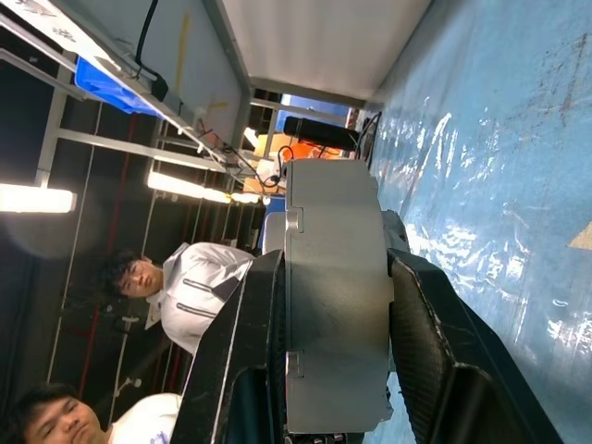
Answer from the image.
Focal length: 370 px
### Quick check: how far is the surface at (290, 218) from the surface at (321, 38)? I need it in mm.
About 804 millimeters.

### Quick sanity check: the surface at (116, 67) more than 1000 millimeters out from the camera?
No.

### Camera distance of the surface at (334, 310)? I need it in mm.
About 86 millimeters.

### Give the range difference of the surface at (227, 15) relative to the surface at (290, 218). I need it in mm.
About 638 millimeters.

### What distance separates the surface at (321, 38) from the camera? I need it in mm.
About 788 millimeters.

